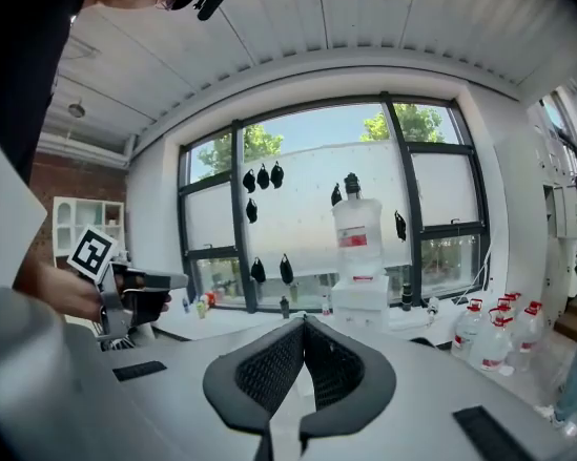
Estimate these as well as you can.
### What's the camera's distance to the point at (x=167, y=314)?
~1.66 m

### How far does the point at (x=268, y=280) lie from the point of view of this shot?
~1.63 m

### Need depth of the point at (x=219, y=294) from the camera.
~1.83 m

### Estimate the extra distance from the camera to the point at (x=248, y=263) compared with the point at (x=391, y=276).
~0.33 m

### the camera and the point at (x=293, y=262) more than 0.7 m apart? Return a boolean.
True

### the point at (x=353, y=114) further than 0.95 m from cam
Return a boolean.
True

